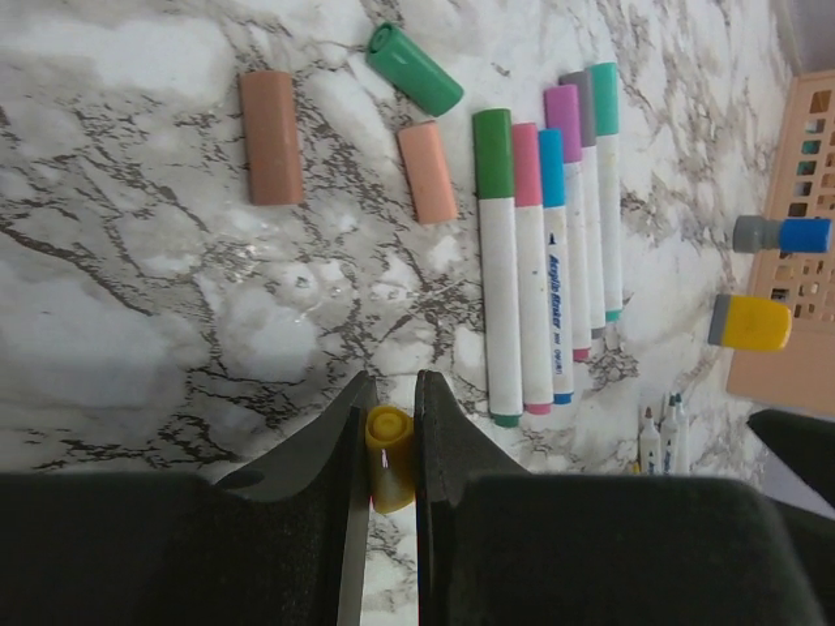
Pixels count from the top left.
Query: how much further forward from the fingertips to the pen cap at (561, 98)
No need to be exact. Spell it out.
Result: Twelve centimetres
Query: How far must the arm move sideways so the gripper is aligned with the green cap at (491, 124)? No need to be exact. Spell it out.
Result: Three centimetres to the right
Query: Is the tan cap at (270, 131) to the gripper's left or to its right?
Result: Left
